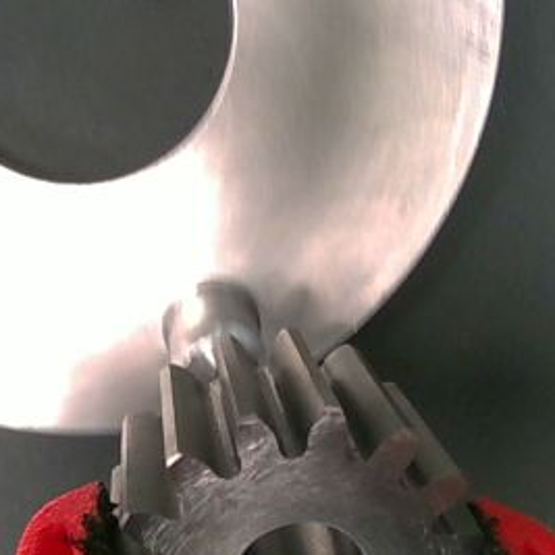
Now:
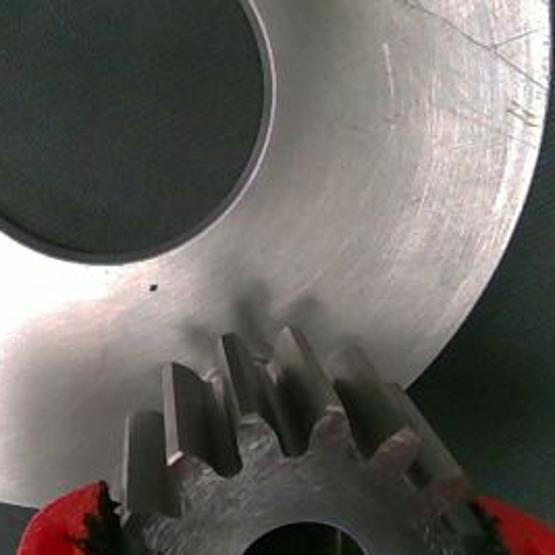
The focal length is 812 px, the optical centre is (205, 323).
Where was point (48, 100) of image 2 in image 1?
[26, 33]
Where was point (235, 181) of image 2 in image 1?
[202, 115]
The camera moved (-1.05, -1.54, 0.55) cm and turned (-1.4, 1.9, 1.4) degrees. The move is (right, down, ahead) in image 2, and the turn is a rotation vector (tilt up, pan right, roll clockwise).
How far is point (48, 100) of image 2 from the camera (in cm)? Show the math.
Match in image 1: (26, 33)
Lens distortion: small
With the camera's turn undone = (26, 33) rotated by (1.4, -1.9, -1.4) degrees = (-12, 13)
Parallax in y = 13 - 100 = -87 px
Pixels from centre = 13 - 323 = -310 px
Depth = (focal length × move down - pixels from centre × move ahead) / parallax = (812 × (-1.54) - (-310) × 0.55) / (-87) = (-1250.48 - (-170.5)) / (-87) = -1079.98 / (-87) = 12.4 cm
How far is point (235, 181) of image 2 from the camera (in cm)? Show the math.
Match in image 1: (202, 115)
Lens distortion: small
With the camera's turn undone = (202, 115) rotated by (1.4, -1.9, -1.4) degrees = (170, 94)
Parallax in y = 94 - 181 = -87 px
Pixels from centre = 94 - 323 = -229 px
Depth = (focal length × move down - pixels from centre × move ahead) / parallax = (812 × (-1.54) - (-229) × 0.55) / (-87) = (-1250.48 - (-125.95)) / (-87) = -1124.53 / (-87) = 12.9 cm
